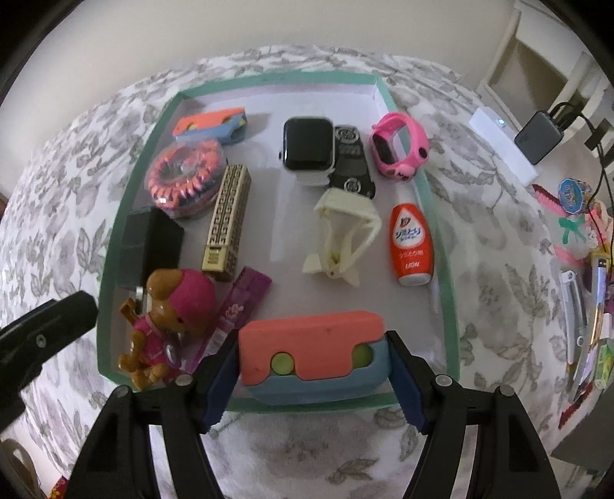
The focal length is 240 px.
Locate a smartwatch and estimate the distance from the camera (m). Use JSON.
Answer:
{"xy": [309, 148], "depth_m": 0.134}

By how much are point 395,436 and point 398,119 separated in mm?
233

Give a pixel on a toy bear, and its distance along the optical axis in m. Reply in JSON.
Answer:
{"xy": [169, 315], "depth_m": 0.108}

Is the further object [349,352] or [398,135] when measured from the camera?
[398,135]

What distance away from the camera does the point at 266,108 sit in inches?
7.98

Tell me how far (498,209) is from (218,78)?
388mm

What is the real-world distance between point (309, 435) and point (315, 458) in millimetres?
19

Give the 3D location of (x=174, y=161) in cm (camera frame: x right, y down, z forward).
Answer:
(-10.9, -8.6, 15.0)

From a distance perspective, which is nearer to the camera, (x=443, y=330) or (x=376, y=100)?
(x=443, y=330)

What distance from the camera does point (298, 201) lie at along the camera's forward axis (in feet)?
0.552

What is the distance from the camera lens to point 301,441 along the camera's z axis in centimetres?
12.3

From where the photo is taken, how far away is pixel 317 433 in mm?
125

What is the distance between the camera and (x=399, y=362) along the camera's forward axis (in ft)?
0.300

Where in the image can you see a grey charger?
[539, 138]

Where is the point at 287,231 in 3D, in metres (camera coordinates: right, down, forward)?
(-0.016, -0.027, 0.161)

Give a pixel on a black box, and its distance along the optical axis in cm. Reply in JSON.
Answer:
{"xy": [148, 246], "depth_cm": 11.5}

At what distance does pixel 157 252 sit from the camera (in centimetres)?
12.3

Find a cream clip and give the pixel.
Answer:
(342, 238)

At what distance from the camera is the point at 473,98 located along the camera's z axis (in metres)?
0.246

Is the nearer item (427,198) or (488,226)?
(427,198)

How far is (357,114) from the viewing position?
0.662ft

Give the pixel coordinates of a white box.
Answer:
[503,142]

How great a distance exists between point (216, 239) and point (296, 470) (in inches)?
6.36
